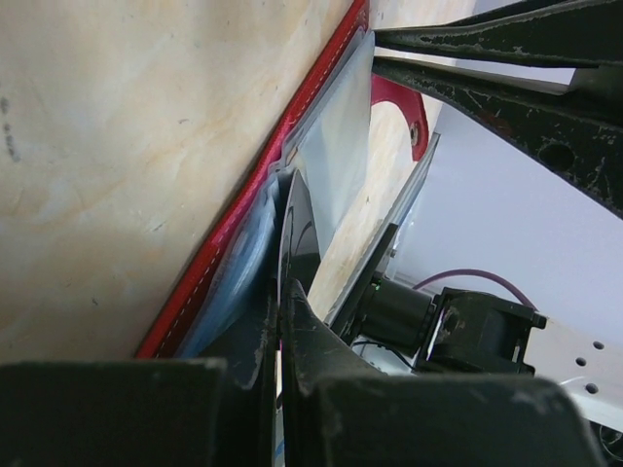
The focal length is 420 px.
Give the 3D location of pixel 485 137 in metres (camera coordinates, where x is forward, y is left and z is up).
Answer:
(0.602, -0.240, 0.133)

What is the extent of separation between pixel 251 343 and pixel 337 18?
0.105 metres

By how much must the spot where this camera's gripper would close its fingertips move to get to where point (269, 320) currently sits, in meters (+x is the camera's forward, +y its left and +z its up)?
(-0.046, -0.001, -0.002)

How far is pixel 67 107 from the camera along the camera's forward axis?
57mm

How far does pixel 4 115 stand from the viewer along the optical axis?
4.9cm

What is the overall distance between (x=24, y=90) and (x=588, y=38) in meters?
0.126

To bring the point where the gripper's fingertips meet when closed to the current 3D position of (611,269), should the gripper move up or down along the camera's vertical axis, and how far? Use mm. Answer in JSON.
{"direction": "down", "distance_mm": 33}

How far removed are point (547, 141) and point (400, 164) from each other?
0.270 meters

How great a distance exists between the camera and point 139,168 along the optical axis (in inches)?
2.97

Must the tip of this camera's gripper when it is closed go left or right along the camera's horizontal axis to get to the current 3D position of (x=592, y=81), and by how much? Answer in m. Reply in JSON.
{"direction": "right", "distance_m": 0.085}

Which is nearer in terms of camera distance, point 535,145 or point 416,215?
point 535,145

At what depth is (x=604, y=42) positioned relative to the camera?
10.8cm

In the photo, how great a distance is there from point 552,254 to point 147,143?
704 mm

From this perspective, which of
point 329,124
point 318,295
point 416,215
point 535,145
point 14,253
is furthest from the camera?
point 416,215

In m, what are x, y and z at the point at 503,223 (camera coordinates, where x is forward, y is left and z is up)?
(0.664, -0.292, 0.016)

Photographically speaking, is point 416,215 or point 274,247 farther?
point 416,215

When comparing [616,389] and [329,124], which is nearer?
[329,124]

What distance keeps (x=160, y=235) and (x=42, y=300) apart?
0.093ft

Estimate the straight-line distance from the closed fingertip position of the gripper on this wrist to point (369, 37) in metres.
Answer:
0.095

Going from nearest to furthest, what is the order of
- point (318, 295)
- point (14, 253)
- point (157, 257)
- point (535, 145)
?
point (14, 253), point (157, 257), point (535, 145), point (318, 295)

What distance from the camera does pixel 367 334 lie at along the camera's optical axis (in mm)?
404

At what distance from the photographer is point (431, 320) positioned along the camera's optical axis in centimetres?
39.2

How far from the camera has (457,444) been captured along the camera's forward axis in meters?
0.030

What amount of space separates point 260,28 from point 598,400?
0.357 metres

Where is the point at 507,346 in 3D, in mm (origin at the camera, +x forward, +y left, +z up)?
(351, -158, -92)

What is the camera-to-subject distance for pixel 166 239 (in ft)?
0.300

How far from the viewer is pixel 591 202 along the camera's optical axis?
23.33 inches
